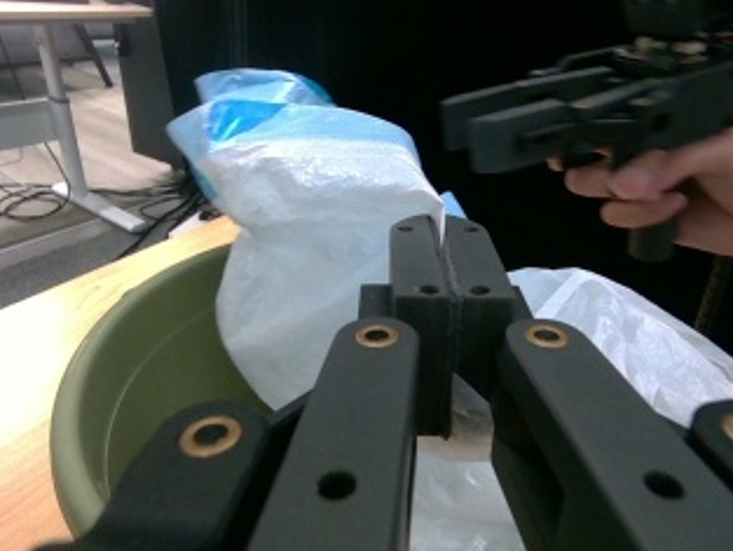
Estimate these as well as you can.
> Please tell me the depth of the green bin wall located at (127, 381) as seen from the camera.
22.6 cm
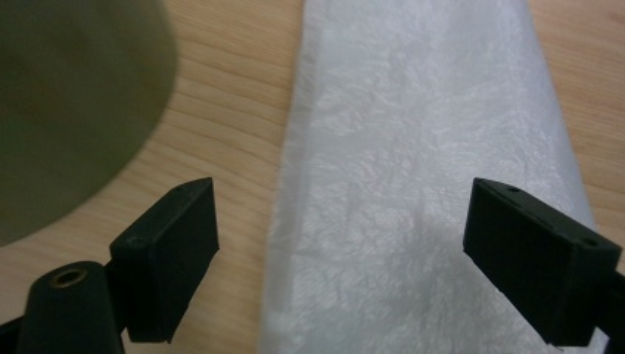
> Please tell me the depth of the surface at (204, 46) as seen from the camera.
15.7 cm
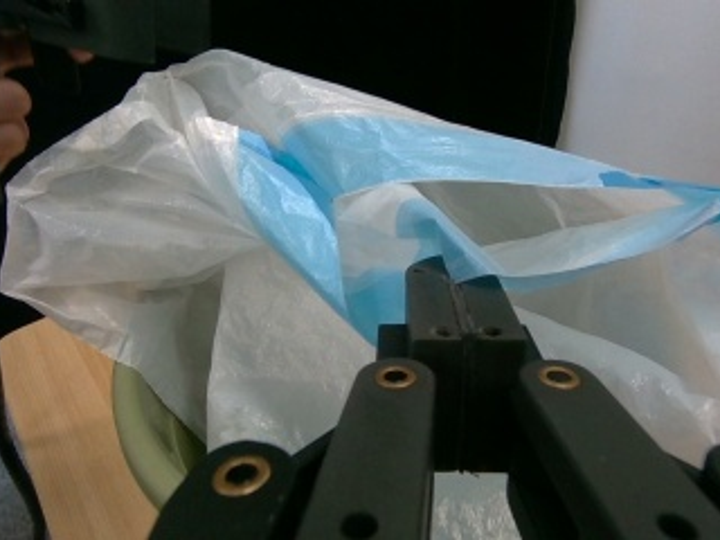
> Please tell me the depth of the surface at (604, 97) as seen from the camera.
174.6 cm
